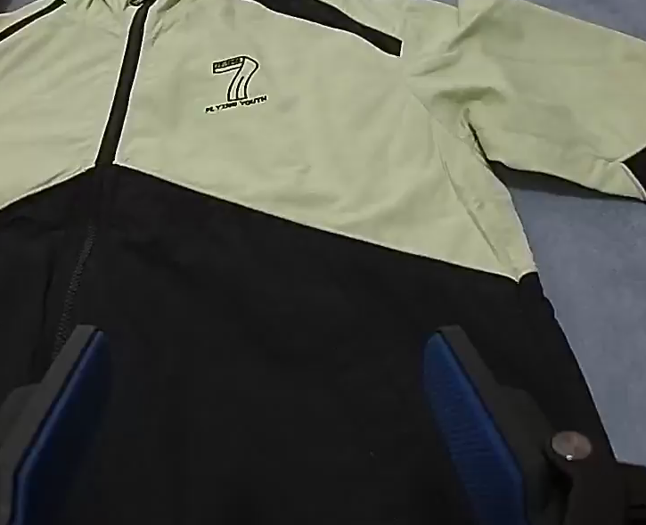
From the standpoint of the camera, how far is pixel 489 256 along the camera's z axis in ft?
0.955

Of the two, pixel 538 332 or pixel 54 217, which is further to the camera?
pixel 54 217

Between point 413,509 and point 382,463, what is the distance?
2.6 centimetres

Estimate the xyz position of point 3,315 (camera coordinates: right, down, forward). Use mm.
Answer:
(-188, 37, 283)

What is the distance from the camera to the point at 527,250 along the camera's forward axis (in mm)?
293

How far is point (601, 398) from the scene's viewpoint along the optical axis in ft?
0.815

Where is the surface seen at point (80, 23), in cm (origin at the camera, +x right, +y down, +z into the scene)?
(-22.8, -22.3, 44.1)

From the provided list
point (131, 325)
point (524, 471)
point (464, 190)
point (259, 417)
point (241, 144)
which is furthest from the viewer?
point (241, 144)

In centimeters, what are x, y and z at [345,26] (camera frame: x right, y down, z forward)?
(2.1, -19.6, 42.4)

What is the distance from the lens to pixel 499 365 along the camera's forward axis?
0.254 meters

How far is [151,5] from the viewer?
459mm

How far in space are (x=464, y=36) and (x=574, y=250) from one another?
196mm

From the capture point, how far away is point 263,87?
391 millimetres

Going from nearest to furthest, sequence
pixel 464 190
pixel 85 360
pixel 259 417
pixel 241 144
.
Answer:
pixel 85 360 < pixel 259 417 < pixel 464 190 < pixel 241 144

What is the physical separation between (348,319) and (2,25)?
0.465 m

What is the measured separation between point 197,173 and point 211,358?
0.440 ft

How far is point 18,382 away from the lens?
0.260 meters

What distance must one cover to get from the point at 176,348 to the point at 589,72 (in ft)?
1.218

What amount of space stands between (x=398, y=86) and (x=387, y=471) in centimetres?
26.4

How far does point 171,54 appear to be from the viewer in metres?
0.418

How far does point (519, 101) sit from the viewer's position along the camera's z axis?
339mm

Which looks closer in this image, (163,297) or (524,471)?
(524,471)

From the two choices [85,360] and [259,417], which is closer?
[85,360]
